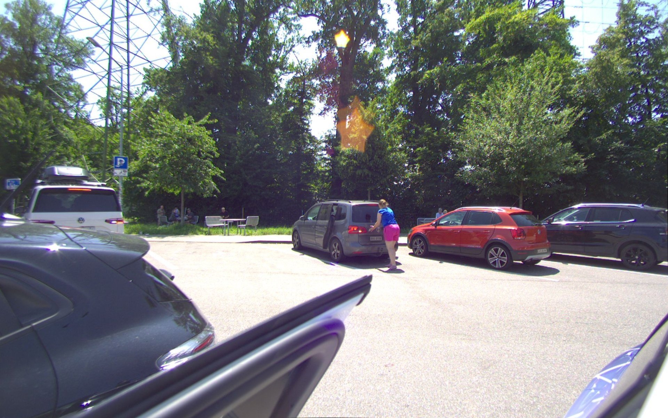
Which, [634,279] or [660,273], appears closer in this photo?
[634,279]

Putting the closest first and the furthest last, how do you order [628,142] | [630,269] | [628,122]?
[630,269]
[628,142]
[628,122]

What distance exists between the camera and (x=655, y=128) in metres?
19.2

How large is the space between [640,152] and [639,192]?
283 cm

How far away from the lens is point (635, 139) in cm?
1998

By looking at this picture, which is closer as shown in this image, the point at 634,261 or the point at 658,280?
the point at 658,280

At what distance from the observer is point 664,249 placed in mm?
8021

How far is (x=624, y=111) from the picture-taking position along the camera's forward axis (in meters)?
20.6

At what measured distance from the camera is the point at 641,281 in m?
6.88

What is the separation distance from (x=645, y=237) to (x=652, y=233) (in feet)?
0.52

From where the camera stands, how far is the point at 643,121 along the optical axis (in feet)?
74.3

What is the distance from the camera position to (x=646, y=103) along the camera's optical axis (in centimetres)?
2251

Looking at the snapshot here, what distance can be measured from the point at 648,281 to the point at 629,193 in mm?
15921

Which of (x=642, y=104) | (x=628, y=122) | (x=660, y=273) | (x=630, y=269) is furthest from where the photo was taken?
(x=642, y=104)

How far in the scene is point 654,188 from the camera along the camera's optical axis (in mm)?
19685

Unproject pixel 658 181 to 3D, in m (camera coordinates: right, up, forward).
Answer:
(18.54, 1.26, 19.46)

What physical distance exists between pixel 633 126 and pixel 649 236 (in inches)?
646

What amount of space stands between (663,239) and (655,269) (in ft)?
2.38

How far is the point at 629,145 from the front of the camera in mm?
19084

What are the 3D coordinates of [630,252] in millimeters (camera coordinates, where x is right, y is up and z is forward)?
(7494, -1119, 8586)

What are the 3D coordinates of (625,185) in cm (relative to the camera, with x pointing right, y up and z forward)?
(1752, 109, 2049)

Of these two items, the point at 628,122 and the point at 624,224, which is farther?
the point at 628,122

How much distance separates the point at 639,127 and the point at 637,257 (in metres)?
16.9
